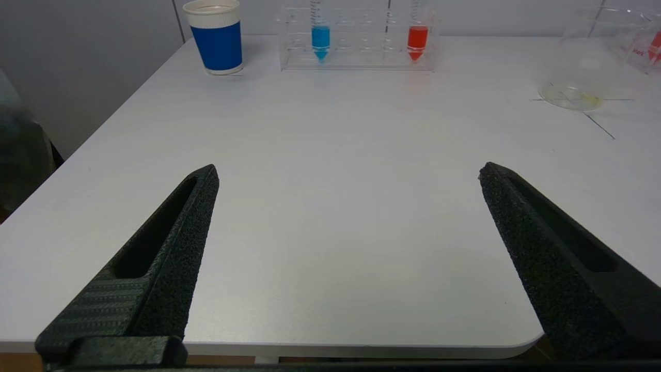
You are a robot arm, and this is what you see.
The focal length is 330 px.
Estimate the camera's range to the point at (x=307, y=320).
Approximately 21.9 centimetres.
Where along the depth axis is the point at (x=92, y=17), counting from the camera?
Approximately 67.0 centimetres.
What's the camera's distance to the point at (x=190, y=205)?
Approximately 9.6 centimetres.
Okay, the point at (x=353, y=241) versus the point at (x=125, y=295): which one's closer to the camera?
The point at (x=125, y=295).
